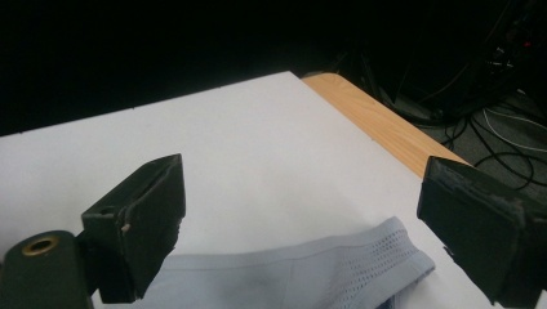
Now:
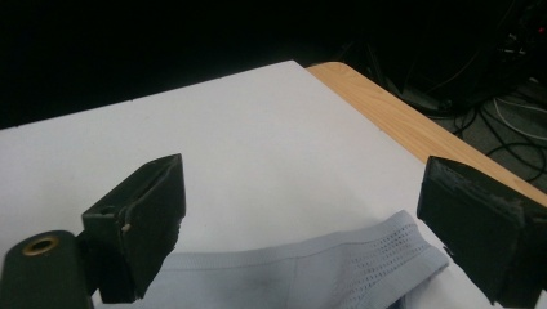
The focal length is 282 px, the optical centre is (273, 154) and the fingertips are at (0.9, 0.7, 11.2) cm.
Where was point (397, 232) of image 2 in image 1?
[388, 237]
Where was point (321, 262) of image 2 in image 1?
[317, 263]
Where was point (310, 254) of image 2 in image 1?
[306, 256]
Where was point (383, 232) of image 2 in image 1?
[375, 237]
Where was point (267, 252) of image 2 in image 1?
[265, 254]
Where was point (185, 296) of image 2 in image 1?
[187, 295]
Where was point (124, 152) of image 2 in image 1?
[126, 158]
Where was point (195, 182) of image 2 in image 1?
[194, 187]
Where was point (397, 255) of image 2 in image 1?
[388, 258]
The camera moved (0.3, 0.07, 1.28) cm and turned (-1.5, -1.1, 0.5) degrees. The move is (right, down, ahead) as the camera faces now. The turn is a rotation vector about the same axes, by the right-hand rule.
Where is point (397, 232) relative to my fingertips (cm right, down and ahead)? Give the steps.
Match in image 1: (388, 237)
Lens distortion: small
Corrected for the turn = (388, 237) rotated by (1.5, 1.1, -0.5) degrees = (394, 229)
Shift in x = 394 − 397 = -3 px, too small to triangulate
Estimated depth ≈ 20.4 cm
Right of the camera = (x − centre x) × depth ÷ focal length = (397 − 273) × 20.4 ÷ 282 = 9.0 cm
Down from the camera = (y − centre y) × depth ÷ focal length = (232 − 154) × 20.4 ÷ 282 = 5.6 cm
Offset = (right, down, depth) − fingertips = (9.0, 5.6, 20.4) − (0.9, 0.7, 11.2) = (8.1, 4.9, 9.2) cm
Between the fingers? no
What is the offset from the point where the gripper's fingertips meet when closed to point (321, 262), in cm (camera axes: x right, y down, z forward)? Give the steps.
Match in image 1: (317, 263)
Lens distortion: small
Corrected for the turn = (317, 263) rotated by (1.5, 1.1, -0.5) degrees = (323, 255)
Shift in y = 255 − 262 = -7 px, too small to triangulate
Estimated depth ≈ 17.3 cm
Right of the camera = (x − centre x) × depth ÷ focal length = (321 − 273) × 17.3 ÷ 282 = 2.9 cm
Down from the camera = (y − centre y) × depth ÷ focal length = (262 − 154) × 17.3 ÷ 282 = 6.6 cm
Offset = (right, down, depth) − fingertips = (2.9, 6.6, 17.3) − (0.9, 0.7, 11.2) = (2.0, 5.9, 6.1) cm
Between the fingers? no
